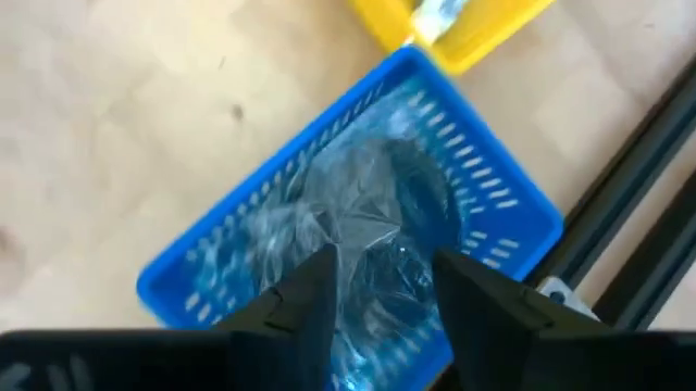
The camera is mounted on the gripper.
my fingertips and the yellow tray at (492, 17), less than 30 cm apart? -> yep
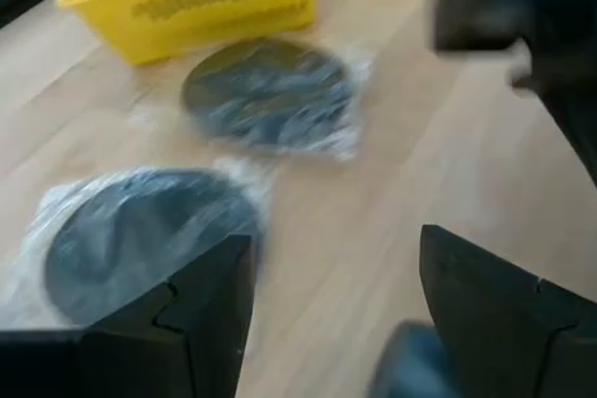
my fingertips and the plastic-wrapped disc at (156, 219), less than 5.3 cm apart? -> nope
